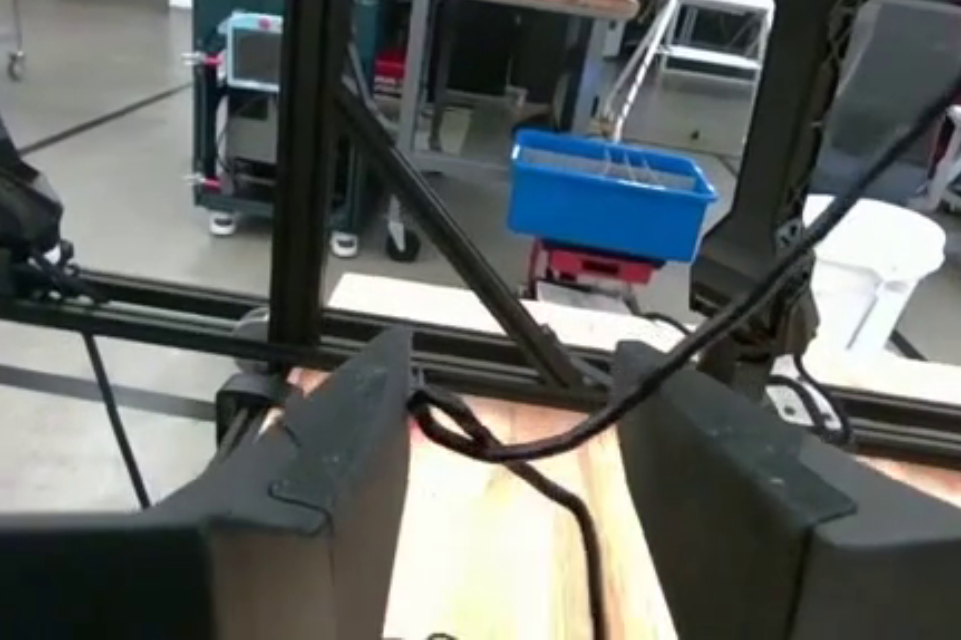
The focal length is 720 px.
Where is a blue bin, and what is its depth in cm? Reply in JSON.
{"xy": [612, 197], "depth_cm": 192.8}
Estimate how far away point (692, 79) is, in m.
4.775
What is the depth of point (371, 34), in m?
2.213
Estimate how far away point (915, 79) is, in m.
2.503
